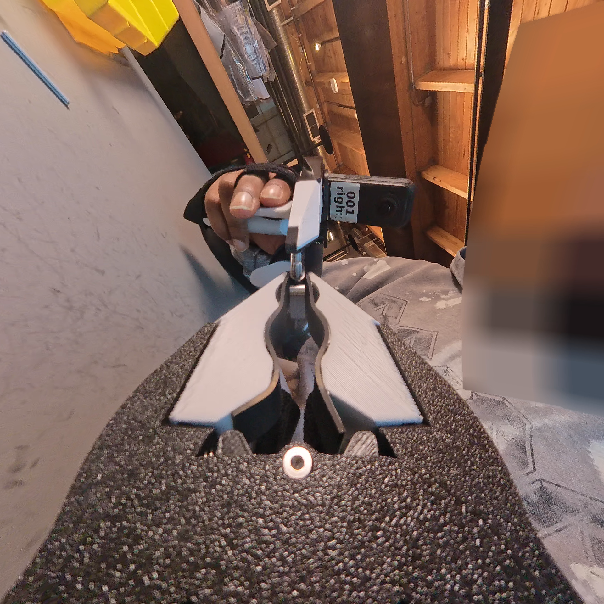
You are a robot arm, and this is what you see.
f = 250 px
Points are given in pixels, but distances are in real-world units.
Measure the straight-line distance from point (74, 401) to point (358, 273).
Approximately 0.385 m.
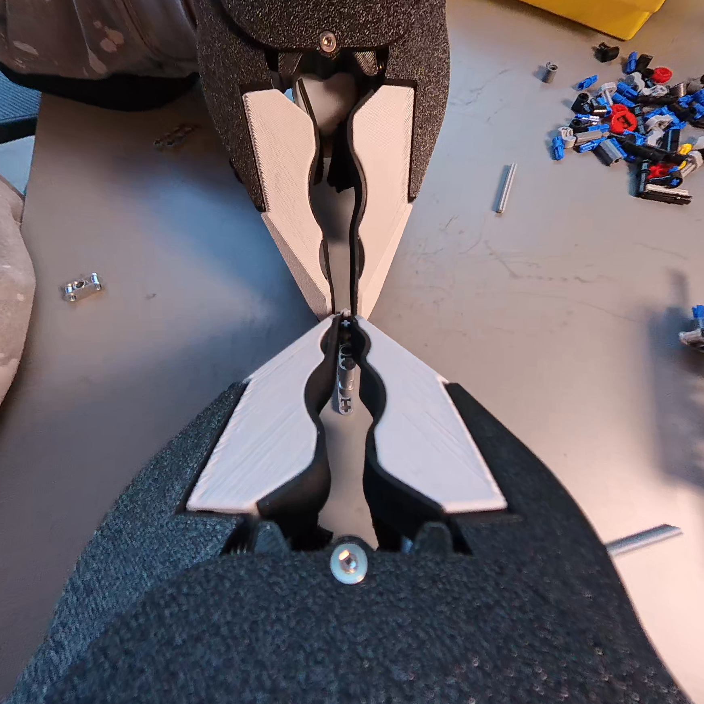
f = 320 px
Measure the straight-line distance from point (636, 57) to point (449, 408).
Approximately 0.337 m.
